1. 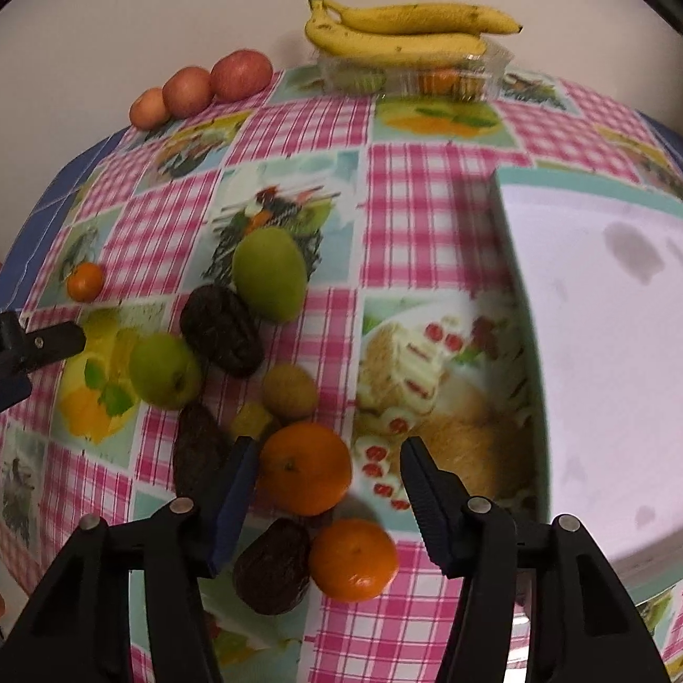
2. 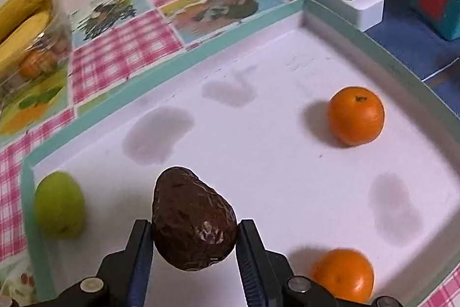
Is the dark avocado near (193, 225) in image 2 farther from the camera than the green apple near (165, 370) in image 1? no
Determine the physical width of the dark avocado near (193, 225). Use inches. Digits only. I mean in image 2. 1.5
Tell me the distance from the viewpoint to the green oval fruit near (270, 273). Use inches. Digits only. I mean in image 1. 5.8
